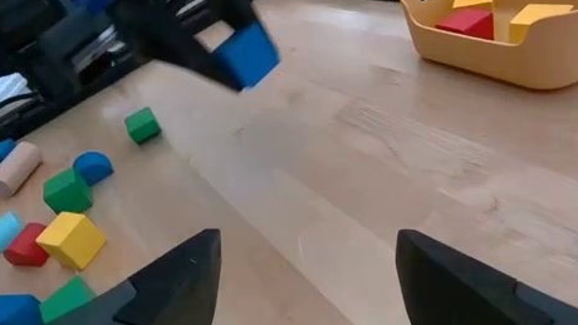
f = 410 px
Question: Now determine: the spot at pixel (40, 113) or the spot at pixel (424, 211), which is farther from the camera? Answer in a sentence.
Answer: Depth comparison of the spot at pixel (40, 113) and the spot at pixel (424, 211): the farther is the spot at pixel (40, 113).

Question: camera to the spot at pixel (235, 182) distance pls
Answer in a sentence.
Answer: The estimated depth of the spot at pixel (235, 182) from the camera is 0.317 metres.

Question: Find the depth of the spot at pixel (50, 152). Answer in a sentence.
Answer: The image puts the spot at pixel (50, 152) at a depth of 0.475 metres.

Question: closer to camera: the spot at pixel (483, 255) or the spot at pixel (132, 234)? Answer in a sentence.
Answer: Looking at the spot at pixel (483, 255) and the spot at pixel (132, 234), the camera sits closer to the spot at pixel (483, 255).

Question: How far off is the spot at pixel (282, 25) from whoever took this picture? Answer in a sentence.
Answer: The spot at pixel (282, 25) lies at roughly 0.542 metres from the camera.

